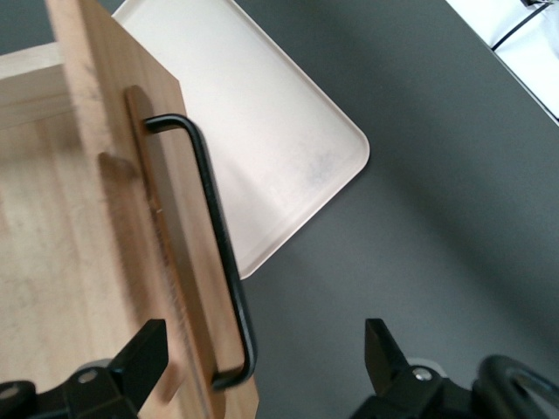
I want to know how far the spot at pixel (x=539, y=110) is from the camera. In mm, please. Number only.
418

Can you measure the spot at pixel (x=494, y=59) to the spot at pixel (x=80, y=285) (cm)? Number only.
51.6

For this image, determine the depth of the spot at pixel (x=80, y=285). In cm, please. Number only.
26.4

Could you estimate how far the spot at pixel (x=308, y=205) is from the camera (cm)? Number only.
45.1

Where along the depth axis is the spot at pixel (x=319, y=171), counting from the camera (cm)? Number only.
44.7

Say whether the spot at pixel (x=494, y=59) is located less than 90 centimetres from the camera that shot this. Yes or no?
Yes.

